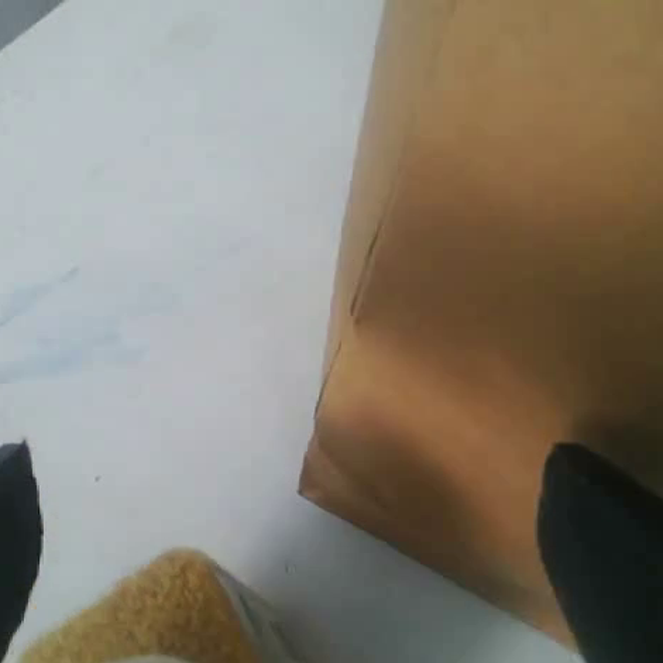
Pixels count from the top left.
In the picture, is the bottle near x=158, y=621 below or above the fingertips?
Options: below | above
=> below
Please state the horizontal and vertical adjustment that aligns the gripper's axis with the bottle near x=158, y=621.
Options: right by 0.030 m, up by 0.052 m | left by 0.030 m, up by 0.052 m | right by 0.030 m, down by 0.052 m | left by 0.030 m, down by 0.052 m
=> left by 0.030 m, down by 0.052 m
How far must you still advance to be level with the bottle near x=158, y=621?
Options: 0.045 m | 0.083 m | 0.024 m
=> 0.024 m
